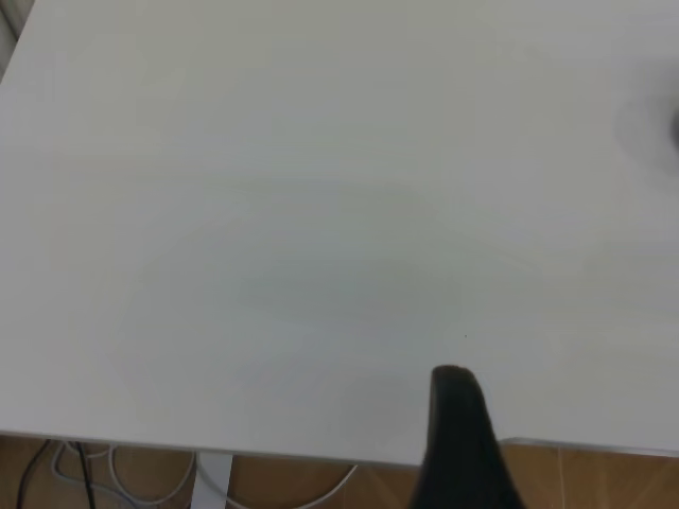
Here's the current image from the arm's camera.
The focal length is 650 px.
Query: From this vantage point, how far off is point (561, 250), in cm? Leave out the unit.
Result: 53.1
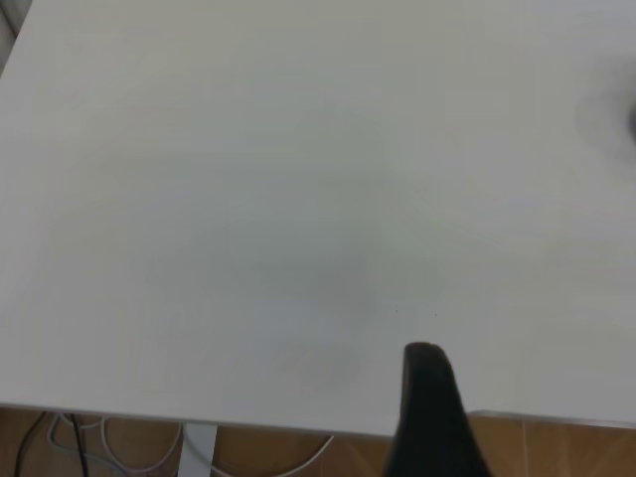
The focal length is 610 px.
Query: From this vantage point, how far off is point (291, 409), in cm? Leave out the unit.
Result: 46.1
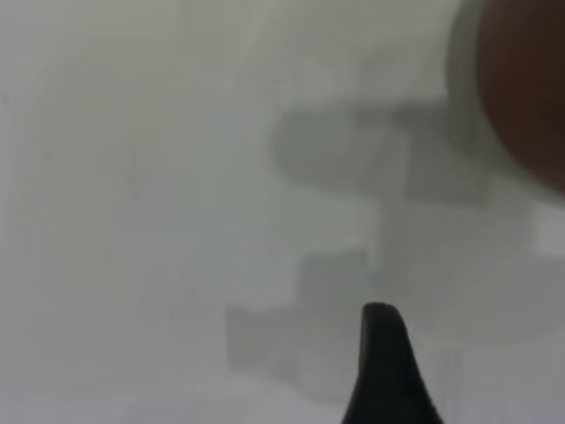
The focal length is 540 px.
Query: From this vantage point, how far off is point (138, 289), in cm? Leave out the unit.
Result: 21.9
